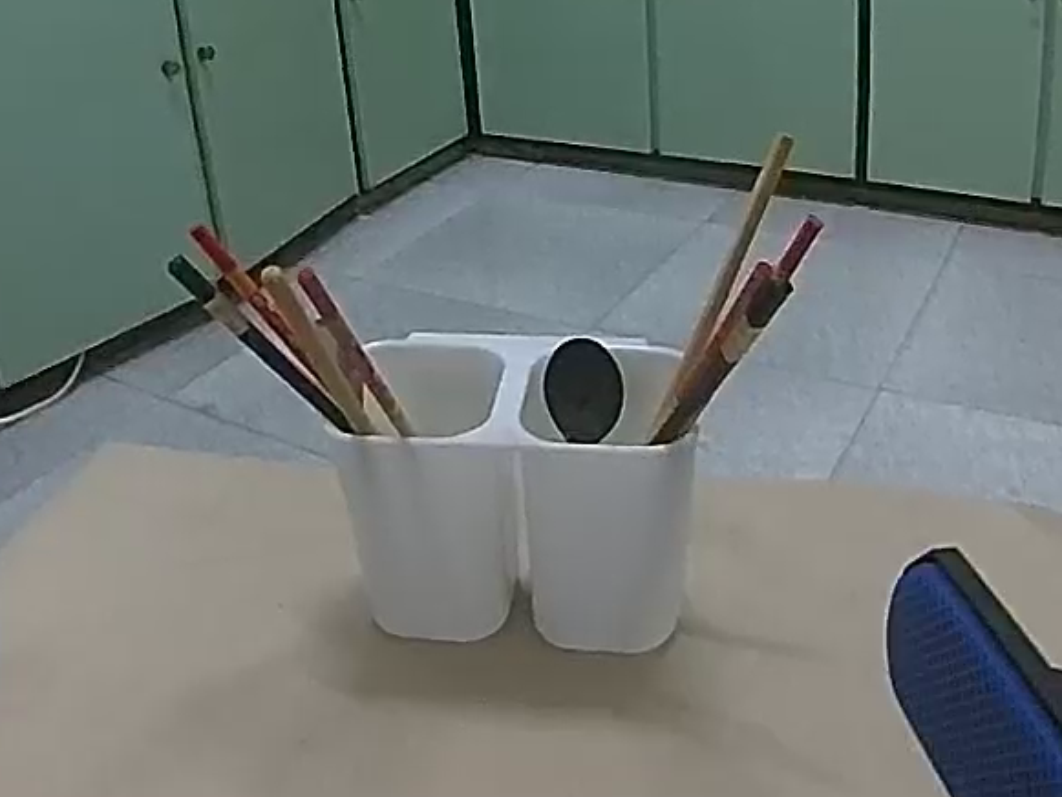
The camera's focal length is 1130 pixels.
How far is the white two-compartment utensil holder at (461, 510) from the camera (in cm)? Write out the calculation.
True size ≈ 14.1 cm
Edges: (340, 476), (690, 501)
Size in the image = √((690 − 340)² + (501 − 476)²) = 351 px
Depth = focal length × true size / size in the image = 1130 × 14.1 / 351 = 45.4 cm
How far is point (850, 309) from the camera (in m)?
1.796
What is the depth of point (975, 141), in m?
1.998
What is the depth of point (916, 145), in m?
2.076
